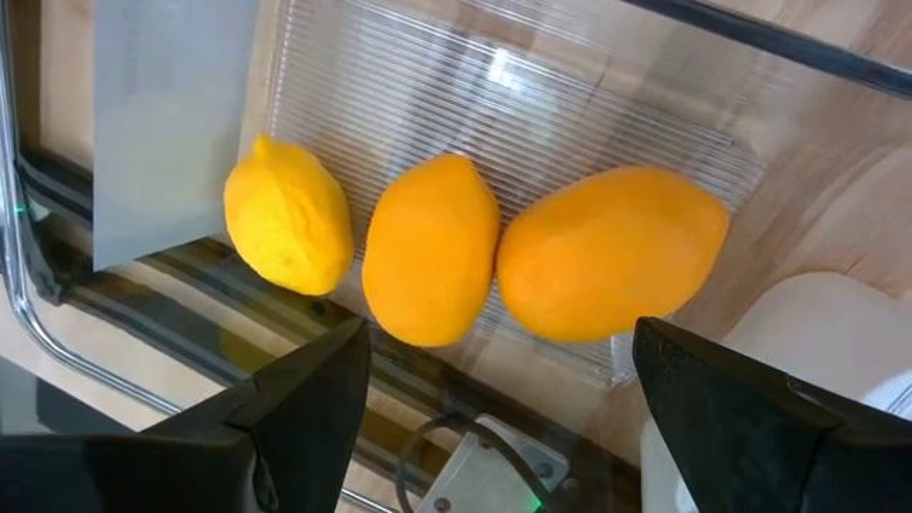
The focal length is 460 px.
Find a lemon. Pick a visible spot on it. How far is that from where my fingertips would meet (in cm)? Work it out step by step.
Where the fingertips would meet: pixel (503, 342), depth ≈ 11.0 cm
Lemon: pixel (288, 214), depth ≈ 18.2 cm
Ahead = object depth - fingertip depth = 18.2 - 11.0 = 7.2 cm
Right of the fingertips ≈ -7.8 cm
Down from the fingertips ≈ -3.8 cm
Distance = sqrt(ahead^2 + right^2 + down^2) = sqrt(7.2^2 + (-7.8)^2 + (-3.8)^2) = 11.3 cm
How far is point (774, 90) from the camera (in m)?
0.166
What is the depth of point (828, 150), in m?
0.169
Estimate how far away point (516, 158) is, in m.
0.196
